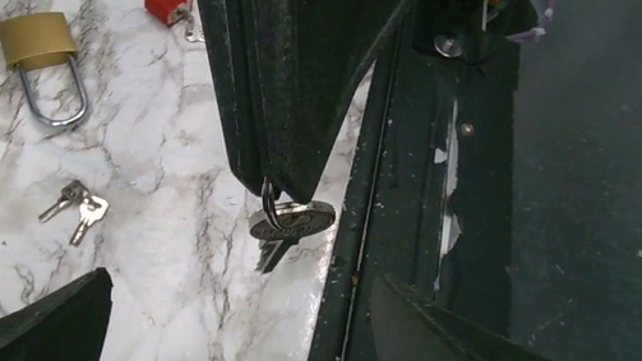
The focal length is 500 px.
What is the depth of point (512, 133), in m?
0.475
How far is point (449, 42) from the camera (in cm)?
50.5
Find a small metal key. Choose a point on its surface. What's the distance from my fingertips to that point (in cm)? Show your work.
Where the fingertips would meet: at (241, 288), depth ≈ 14.9 cm
Small metal key: at (75, 193), depth ≈ 37.9 cm
Forward = object depth − fingertip depth = 37.9 − 14.9 = 23.0 cm
Right of the fingertips ≈ -13.5 cm
Down from the fingertips ≈ -4.3 cm
Total distance = √(forward² + right² + down²) = √(23.0² + (-13.5)² + (-4.3)²) = 27.0 cm
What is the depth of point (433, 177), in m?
0.441
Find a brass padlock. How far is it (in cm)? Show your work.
Pixel: (36, 40)
Edges: (22, 78), (76, 62)
Size in the image = √((76 − 22)² + (78 − 62)²) = 56 px
Actual size ≈ 4.6 cm
Depth = focal length × actual size / size in the image = 500 × 4.6 / 56 = 41.1 cm
